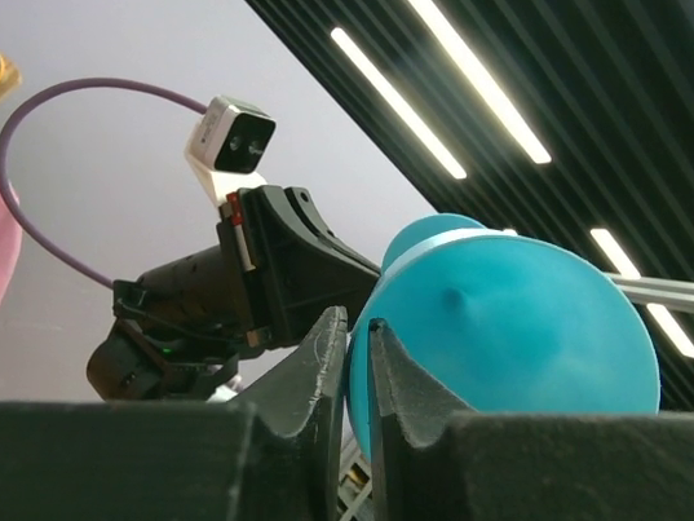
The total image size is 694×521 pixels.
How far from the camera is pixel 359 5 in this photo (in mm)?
2633

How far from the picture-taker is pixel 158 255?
32.96 inches

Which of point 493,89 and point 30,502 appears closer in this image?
point 30,502

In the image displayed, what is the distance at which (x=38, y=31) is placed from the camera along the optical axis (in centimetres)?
75.2

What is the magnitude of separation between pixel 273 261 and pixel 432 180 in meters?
3.50

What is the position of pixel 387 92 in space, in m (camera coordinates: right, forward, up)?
(0.243, 3.045, 1.015)

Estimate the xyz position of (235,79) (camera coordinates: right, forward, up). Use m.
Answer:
(-0.190, 0.865, 0.309)

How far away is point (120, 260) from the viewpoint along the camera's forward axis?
816mm

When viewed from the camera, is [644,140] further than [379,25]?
No

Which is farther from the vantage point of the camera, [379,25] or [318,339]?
[379,25]

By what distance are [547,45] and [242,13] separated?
5.201 feet

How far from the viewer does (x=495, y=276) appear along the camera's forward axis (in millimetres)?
147

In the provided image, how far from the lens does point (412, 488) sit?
5.1 cm

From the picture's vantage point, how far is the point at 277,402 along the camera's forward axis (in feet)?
0.27

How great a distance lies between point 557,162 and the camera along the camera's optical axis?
256.3cm

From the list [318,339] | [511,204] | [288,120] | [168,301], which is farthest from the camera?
[511,204]

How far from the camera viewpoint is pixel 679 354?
129.35 inches

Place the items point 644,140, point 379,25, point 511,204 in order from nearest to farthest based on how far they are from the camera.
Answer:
point 644,140
point 379,25
point 511,204

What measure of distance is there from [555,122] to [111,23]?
80.05 inches

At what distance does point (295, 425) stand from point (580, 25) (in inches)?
85.13

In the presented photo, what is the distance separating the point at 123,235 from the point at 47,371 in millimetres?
240

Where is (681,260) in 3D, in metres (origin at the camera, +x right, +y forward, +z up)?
(1.688, 2.484, 0.000)

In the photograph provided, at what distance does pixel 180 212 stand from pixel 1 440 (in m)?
0.86
